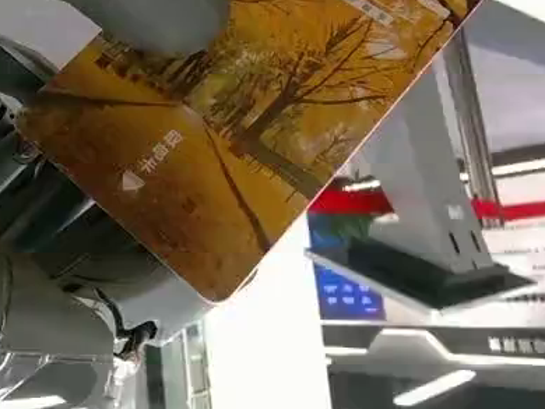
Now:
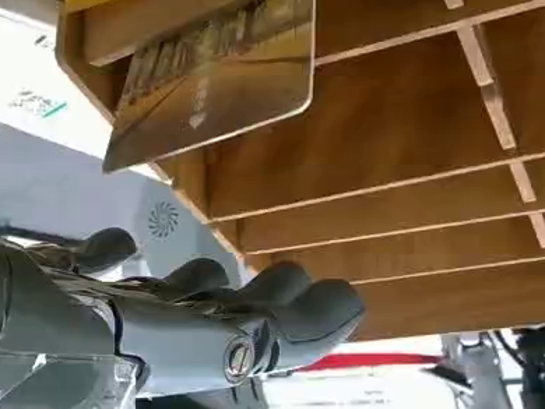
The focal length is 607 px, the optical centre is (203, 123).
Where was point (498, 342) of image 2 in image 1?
out of view
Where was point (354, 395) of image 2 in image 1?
out of view
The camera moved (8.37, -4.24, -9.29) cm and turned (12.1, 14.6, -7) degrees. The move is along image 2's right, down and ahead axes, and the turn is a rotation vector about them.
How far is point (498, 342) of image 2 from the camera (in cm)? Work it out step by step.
Same point in image 1: out of view, so can't triangulate
Depth by eye: about 186.5 cm
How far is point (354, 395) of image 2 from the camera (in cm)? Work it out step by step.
Same point in image 1: out of view, so can't triangulate
Depth by eye: about 740.9 cm
